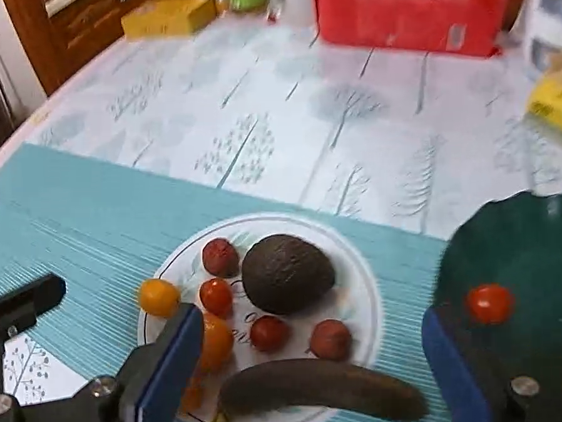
**What depth would a depth sensor at the camera report for the plate located at (354, 300)? Round it.**
30 cm

**I'd like to know the distance between the dark brown banana located at (285, 382) and the dark avocado located at (285, 272). Round it.**
8 cm

**Ignore everything else; how wide is the dark avocado? Round it.**
6 cm

**What's the range from the camera to the tomato located at (490, 303)? Round it.**
26 cm

**Can you measure the tomato located at (490, 303) to the plate located at (354, 300)? Round it.**
11 cm

